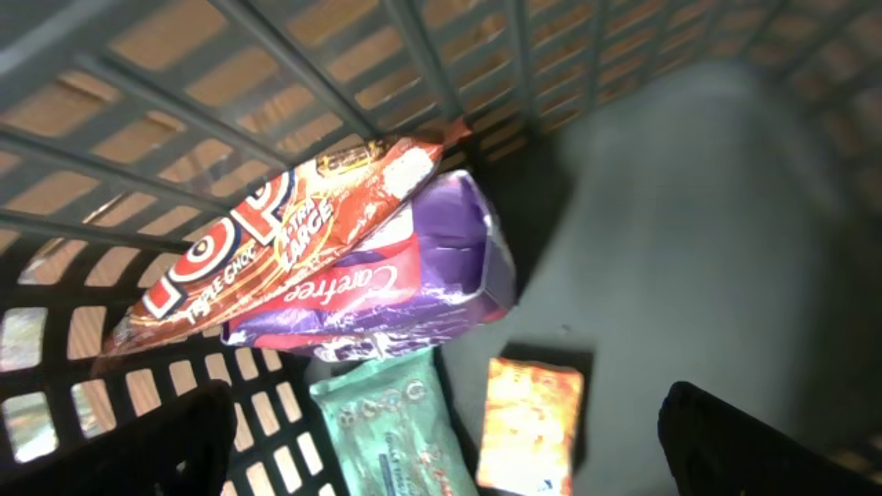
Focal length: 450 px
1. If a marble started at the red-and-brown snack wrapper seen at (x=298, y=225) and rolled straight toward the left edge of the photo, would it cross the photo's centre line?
no
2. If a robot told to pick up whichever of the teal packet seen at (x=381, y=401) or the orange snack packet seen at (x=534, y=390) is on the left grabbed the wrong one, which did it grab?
the orange snack packet
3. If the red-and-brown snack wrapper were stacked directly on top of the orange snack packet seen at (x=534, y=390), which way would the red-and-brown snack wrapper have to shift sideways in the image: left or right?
right
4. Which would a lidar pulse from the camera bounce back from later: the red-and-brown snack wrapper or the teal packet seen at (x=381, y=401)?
the teal packet
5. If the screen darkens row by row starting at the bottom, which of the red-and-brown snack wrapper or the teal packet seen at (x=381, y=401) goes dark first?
the teal packet
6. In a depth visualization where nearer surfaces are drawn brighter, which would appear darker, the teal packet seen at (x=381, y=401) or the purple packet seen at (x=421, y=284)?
the teal packet
